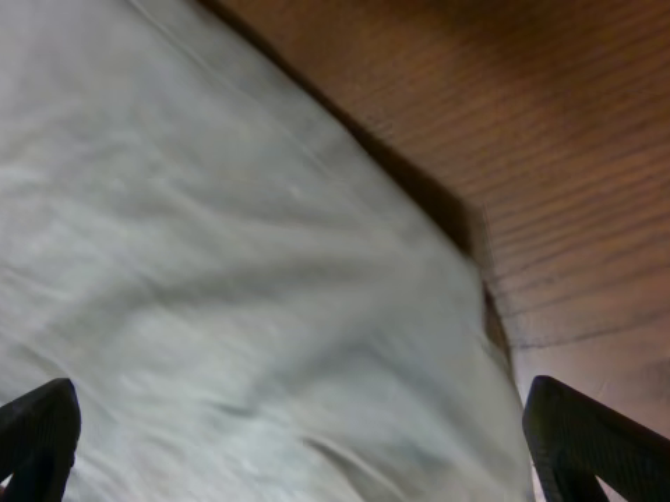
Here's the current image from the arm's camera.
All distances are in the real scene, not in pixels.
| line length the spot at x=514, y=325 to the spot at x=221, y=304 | 12.0 centimeters |
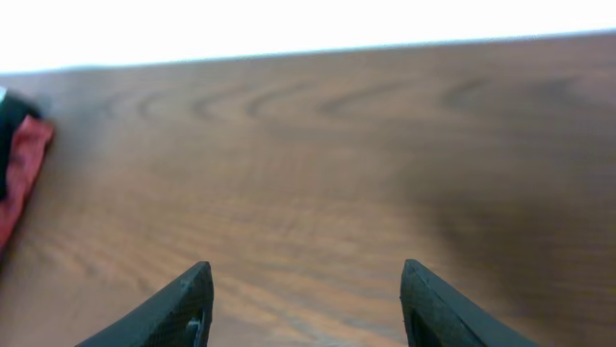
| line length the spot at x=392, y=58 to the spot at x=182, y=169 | 29.6 centimeters |
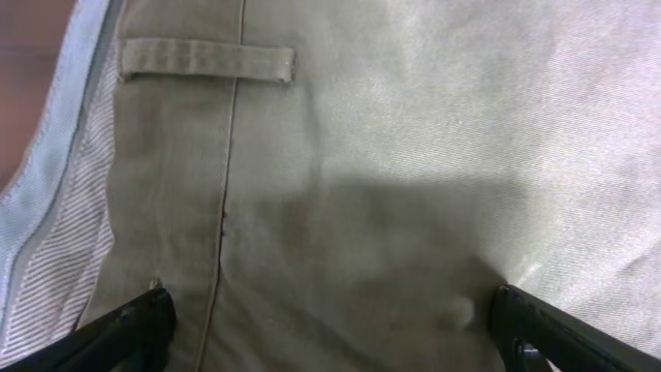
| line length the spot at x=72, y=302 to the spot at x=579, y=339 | 13.7 centimeters |
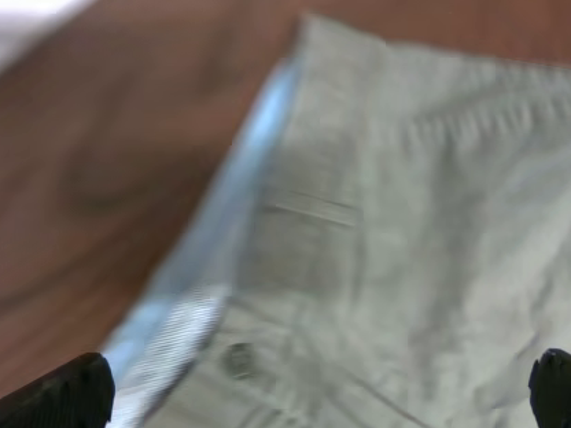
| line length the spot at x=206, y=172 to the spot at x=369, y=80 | 11.6 centimeters |
